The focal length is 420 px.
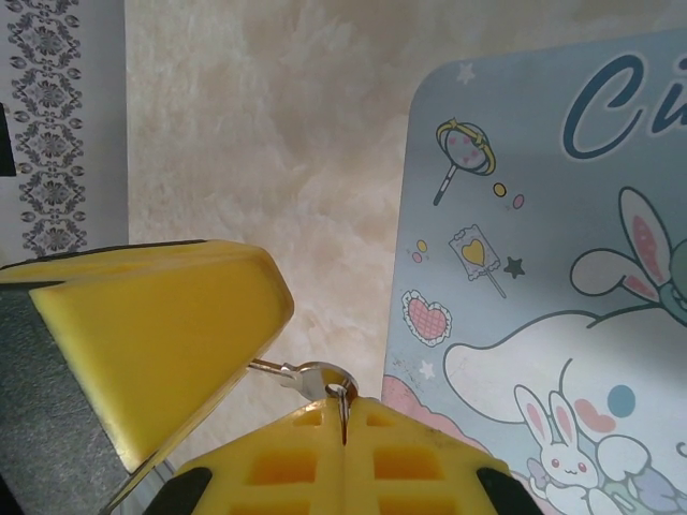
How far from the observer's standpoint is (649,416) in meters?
0.097

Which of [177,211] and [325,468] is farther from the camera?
[177,211]

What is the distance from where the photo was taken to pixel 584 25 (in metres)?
0.163

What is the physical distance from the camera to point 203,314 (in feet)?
0.248

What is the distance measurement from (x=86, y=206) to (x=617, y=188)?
61.4 centimetres

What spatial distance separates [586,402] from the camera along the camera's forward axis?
0.348 ft

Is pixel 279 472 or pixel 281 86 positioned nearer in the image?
pixel 279 472

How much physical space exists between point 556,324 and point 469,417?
0.137 feet

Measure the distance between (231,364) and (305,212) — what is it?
0.726ft

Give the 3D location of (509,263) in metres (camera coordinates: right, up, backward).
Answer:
(0.046, 0.000, -0.116)

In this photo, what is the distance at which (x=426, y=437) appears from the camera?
0.073m

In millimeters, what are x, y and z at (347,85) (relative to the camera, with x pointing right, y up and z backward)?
(2, 107, -254)

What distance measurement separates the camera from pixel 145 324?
0.071 meters

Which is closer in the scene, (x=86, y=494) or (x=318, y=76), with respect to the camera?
(x=86, y=494)

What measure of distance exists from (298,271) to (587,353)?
0.220m

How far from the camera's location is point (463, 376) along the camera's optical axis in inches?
5.15

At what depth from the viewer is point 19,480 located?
7.9 cm
